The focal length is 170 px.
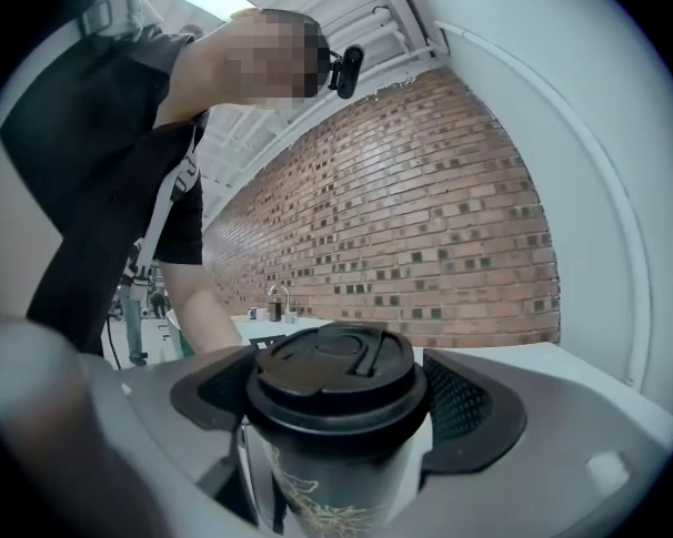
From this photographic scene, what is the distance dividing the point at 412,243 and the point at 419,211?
5.96 inches

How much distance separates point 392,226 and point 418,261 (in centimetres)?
20.3

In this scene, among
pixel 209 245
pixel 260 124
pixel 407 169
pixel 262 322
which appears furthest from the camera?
pixel 209 245

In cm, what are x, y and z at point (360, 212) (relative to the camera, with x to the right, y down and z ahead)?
(12.7, -30.3, 86.9)

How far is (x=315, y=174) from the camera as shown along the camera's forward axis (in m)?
1.129

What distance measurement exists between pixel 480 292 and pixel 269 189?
1809 millimetres

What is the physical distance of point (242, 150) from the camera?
6.093ft

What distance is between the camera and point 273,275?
127.6 cm

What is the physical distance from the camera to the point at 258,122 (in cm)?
127.5

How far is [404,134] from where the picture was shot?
2.464ft

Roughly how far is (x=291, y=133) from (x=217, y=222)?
7.248 feet

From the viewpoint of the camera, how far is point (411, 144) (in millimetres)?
725

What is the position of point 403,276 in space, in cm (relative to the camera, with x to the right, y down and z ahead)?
(29.1, 3.4, 70.0)

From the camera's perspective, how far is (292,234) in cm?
119.3

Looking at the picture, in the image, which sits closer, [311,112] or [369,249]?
[369,249]

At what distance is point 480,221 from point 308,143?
1.419 metres

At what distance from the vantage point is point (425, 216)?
0.667 meters

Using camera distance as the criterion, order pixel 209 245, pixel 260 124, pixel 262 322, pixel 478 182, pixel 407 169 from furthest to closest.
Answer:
pixel 209 245 > pixel 260 124 > pixel 262 322 > pixel 407 169 > pixel 478 182

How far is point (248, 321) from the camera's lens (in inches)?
44.07

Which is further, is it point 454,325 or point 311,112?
point 311,112

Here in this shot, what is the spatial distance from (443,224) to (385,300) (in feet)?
1.350

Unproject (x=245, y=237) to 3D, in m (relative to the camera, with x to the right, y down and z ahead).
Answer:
(-0.985, -0.338, 1.698)
